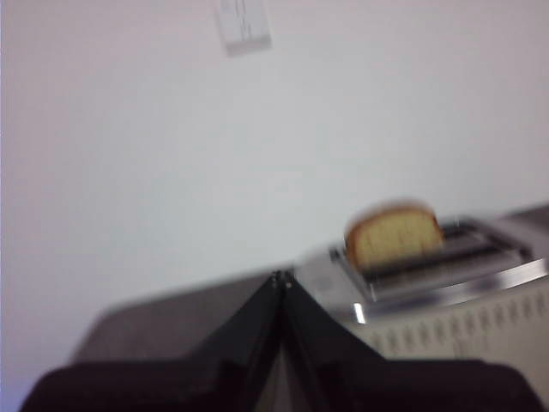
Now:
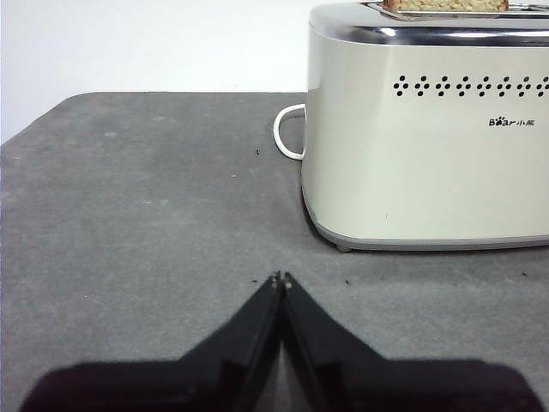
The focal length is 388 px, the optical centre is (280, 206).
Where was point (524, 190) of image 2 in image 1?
hidden
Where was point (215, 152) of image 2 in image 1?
hidden
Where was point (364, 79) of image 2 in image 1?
hidden
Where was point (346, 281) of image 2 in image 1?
out of view
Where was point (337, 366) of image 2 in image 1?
on the gripper
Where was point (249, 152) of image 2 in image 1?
hidden
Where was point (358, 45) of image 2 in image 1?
hidden
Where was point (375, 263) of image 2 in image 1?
out of view
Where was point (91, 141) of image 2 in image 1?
hidden
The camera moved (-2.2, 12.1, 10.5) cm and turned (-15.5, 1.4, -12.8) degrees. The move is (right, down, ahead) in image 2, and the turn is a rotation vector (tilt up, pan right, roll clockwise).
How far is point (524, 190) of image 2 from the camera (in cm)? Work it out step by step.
In image 1: hidden, so can't triangulate
Depth ≈ 29.6 cm
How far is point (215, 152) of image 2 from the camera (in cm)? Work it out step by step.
In image 1: hidden, so can't triangulate
Depth ≈ 51.7 cm
